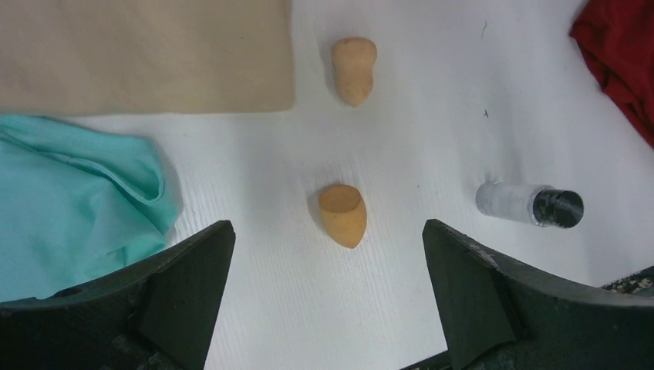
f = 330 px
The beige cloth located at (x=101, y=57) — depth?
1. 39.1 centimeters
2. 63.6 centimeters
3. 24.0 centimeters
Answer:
3
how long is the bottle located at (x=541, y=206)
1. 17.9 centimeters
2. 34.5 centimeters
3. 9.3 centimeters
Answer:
3
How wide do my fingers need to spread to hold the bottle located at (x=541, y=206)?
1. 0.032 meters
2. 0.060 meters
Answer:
1
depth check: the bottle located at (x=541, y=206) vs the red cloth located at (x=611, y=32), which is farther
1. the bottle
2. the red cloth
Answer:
2
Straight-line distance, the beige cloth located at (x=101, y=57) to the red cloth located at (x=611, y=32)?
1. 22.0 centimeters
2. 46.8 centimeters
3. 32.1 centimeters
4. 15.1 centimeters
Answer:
2
